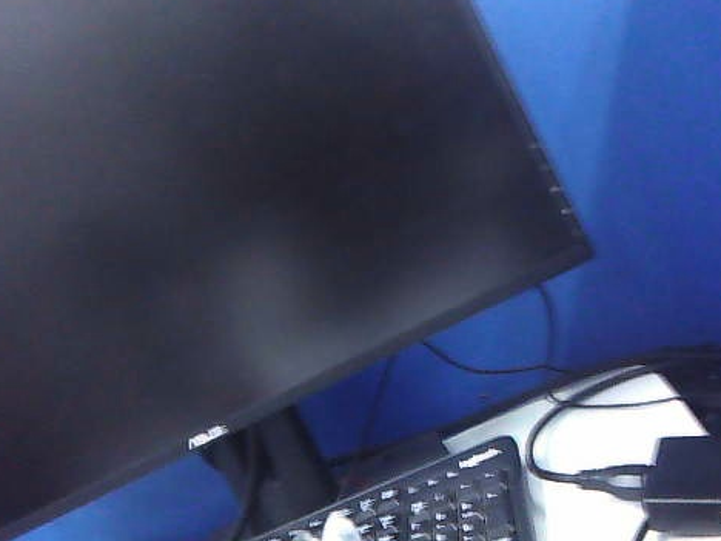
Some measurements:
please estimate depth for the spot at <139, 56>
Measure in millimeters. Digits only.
462

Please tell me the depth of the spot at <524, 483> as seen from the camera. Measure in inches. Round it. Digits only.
19

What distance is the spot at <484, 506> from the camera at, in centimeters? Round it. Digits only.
47

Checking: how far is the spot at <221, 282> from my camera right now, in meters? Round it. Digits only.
0.50

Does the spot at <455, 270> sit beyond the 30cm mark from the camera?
yes

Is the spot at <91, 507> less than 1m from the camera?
yes

